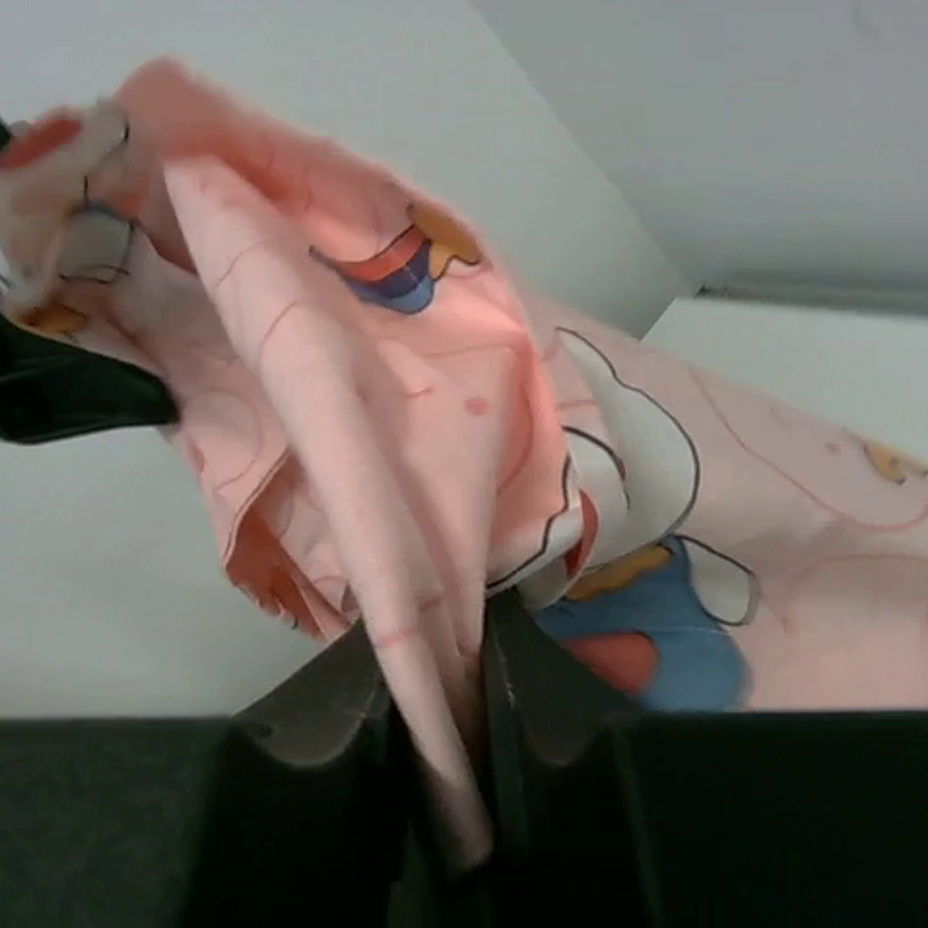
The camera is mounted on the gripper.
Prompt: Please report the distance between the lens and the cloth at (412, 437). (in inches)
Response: Roughly 4.8 inches from the viewpoint.

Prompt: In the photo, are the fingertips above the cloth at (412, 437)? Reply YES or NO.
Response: NO.

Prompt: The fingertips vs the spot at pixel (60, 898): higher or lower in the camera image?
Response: The fingertips are higher in the camera image.

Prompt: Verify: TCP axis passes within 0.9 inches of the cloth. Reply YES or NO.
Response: NO

